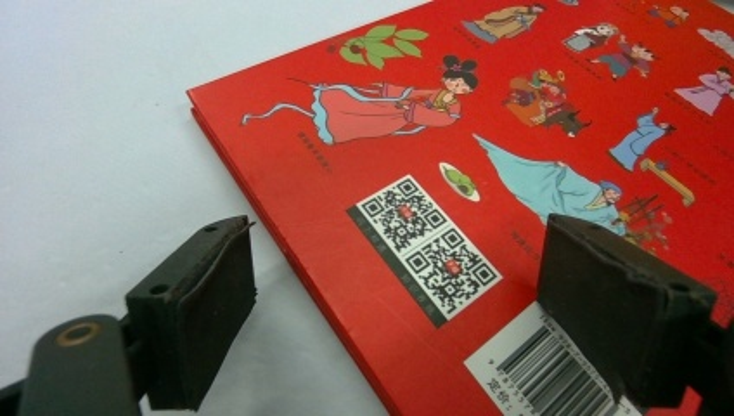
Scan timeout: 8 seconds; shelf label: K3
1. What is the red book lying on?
A white surface
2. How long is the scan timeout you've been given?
The scan timeout is 8 seconds.
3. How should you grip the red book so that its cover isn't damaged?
Gently, by its edges
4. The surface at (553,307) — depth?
The camera is 9.5 cm from the surface at (553,307).
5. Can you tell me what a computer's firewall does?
Blocks unwanted network traffic
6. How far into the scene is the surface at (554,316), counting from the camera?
Around 9.6 cm.
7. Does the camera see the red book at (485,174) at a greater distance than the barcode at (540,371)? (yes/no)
Yes.
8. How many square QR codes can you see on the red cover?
Two
